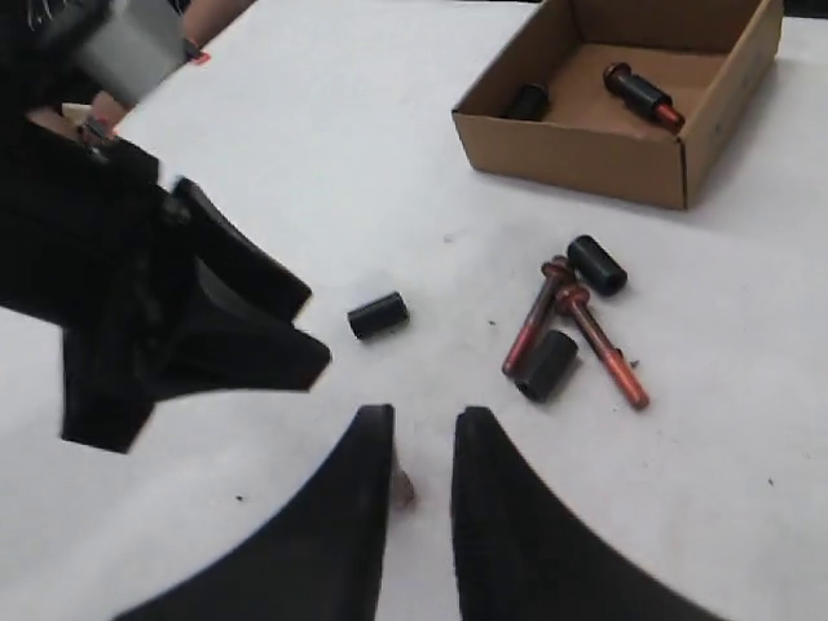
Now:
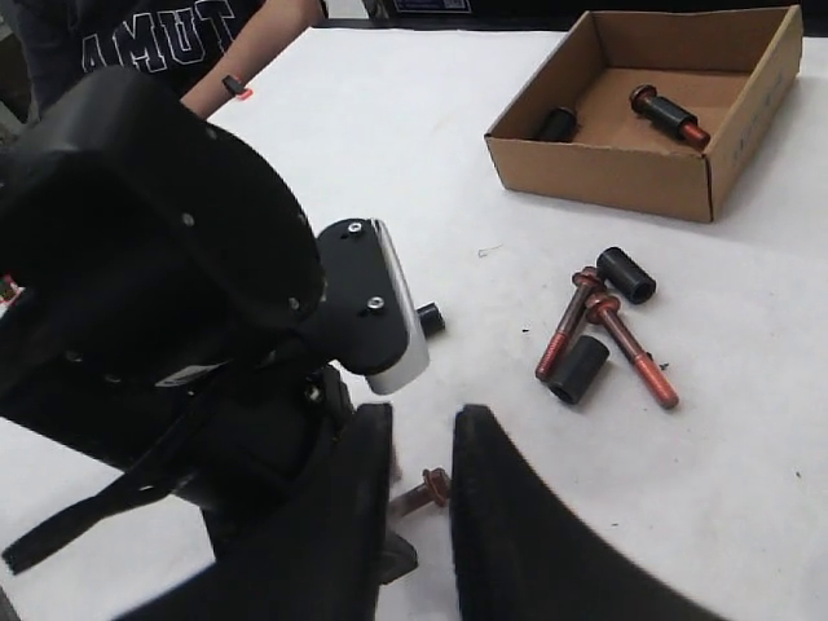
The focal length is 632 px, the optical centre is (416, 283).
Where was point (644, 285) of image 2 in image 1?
[615, 276]
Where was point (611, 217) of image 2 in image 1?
[582, 203]
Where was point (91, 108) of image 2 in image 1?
moved
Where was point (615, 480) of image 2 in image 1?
[582, 484]
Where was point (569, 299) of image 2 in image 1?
[538, 290]
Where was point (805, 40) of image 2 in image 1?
[785, 20]
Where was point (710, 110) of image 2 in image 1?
[686, 91]
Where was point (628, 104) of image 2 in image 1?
[601, 81]
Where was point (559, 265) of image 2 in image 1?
[528, 252]
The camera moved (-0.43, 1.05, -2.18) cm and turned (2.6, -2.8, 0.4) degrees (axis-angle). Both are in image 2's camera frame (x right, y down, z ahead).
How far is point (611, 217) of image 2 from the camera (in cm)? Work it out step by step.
In image 1: (582, 203)
Lens distortion: small
Without the rotation = (582, 203) rotated by (-2.6, 2.8, -0.4) degrees = (614, 230)
Disparity in y = 230 - 217 = 13 px
Pixels from centre = 230 - 283 = -53 px
Depth = (focal length × move down - pixels from centre × move ahead) / disparity = (632 × 1.05 - (-53) × (-2.18)) / 13 = (663.6 - 115.54) / 13 = 548.06 / 13 = 42.2 cm
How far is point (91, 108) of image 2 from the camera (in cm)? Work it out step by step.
In image 1: it moved, so can't triangulate
Depth by eye ≈ 13.6 cm
